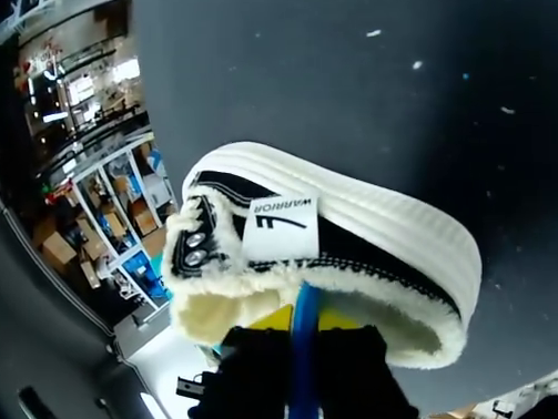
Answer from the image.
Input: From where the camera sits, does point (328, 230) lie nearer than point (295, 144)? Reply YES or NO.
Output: YES
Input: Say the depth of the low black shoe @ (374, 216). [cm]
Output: 9.8
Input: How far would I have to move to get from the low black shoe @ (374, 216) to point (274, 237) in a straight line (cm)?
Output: 4.6
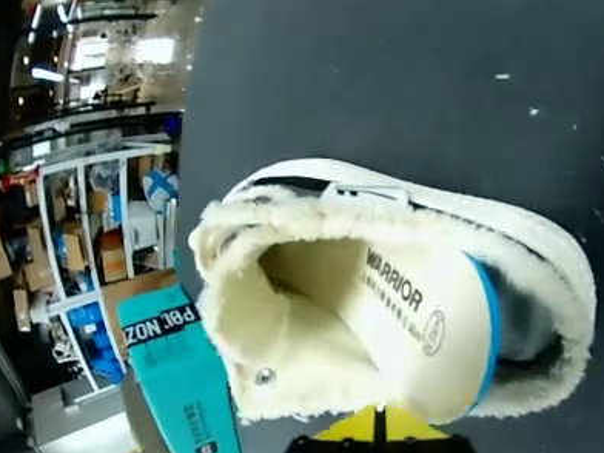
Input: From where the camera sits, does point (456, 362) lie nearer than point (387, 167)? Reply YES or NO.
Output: YES
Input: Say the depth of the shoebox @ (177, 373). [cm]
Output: 42.4
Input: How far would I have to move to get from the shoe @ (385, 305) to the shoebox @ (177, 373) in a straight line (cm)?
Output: 41.6
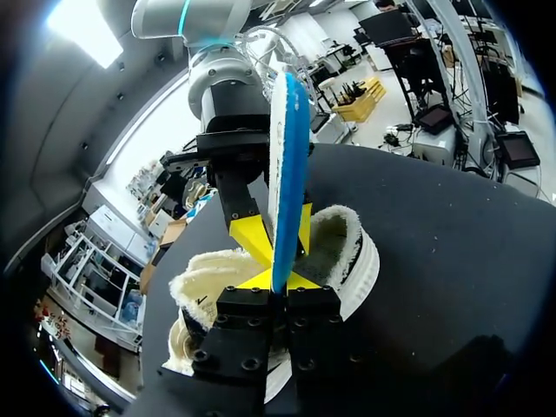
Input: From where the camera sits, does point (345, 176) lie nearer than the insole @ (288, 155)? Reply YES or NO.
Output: NO
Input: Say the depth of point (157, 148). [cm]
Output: 371.4
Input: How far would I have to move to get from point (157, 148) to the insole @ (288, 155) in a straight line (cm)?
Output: 495.1
